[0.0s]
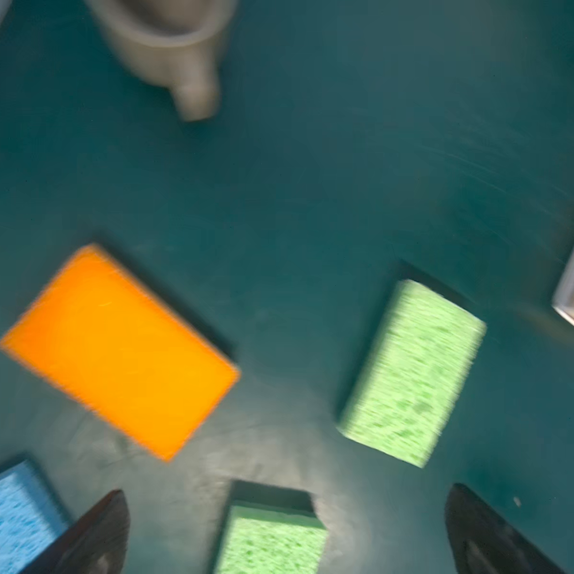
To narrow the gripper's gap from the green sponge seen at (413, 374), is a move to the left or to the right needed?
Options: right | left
right
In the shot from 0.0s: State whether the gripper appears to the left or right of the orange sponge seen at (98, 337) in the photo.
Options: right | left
right
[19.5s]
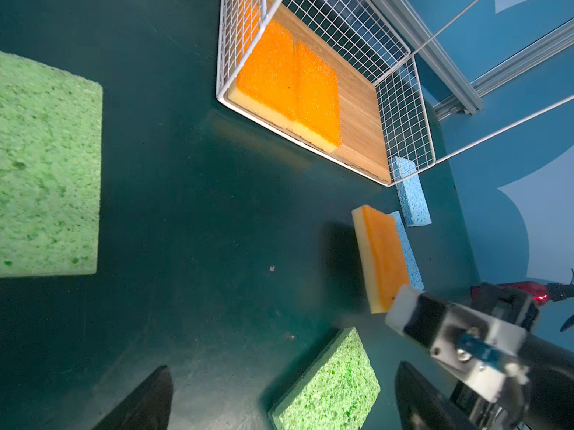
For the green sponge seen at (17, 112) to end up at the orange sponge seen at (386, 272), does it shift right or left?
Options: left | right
right
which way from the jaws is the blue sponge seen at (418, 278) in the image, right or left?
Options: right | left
right
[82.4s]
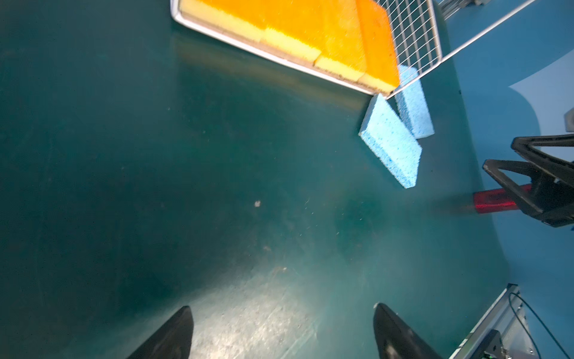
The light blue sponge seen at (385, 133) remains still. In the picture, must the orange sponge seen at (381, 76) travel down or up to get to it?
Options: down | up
down
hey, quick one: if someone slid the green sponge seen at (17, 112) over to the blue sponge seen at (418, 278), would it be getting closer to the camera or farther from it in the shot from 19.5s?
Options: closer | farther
farther
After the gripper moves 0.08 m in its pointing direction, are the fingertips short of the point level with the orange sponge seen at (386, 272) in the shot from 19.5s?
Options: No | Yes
Yes
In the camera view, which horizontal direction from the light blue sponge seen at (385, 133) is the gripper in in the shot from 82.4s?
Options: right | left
left
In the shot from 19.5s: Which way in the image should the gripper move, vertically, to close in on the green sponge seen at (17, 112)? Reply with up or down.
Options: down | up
up
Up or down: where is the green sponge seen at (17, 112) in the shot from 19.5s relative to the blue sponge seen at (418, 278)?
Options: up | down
up
